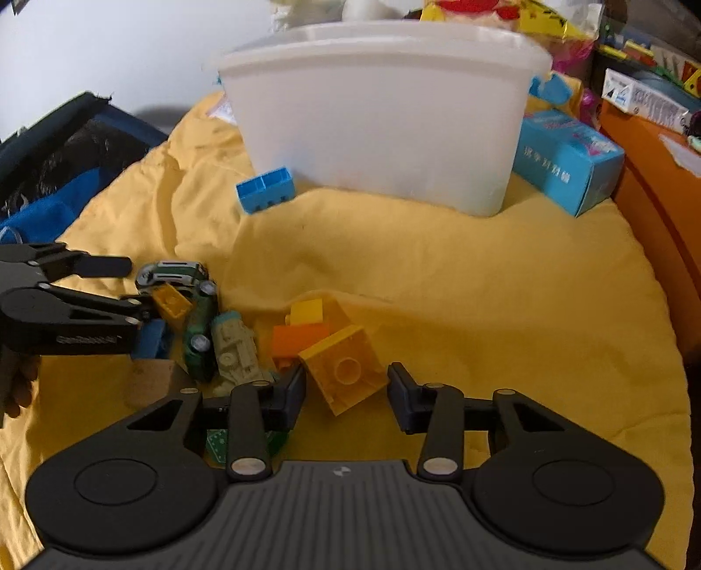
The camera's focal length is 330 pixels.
Question: From the camera's point of view, is the yellow brick near (346, 368) or point (92, 131) farther away?
Answer: Point (92, 131)

Question: Along the viewing direction, how far away is point (132, 343)? Say it as you would aloud.
Answer: One hundred forty-eight millimetres

Question: What's the range from the camera to point (150, 226)? Say it as you would aloud.
Answer: Two hundred seventy-three millimetres

Question: How far does point (185, 304) lie from the point of view of this shot? Say it as you would aloud.
Answer: One hundred eighty-four millimetres

Question: Please tell me the depth of point (267, 49) as seen from the camera. Say it as you would aloud.
Answer: One hundred seventy-six millimetres

Question: What distance separates point (291, 53) from the camera? Say it as you would aloud.
Answer: One hundred seventy-four millimetres

Question: Camera distance of point (429, 26)? Say it as you would aloud.
Answer: Two hundred forty-five millimetres

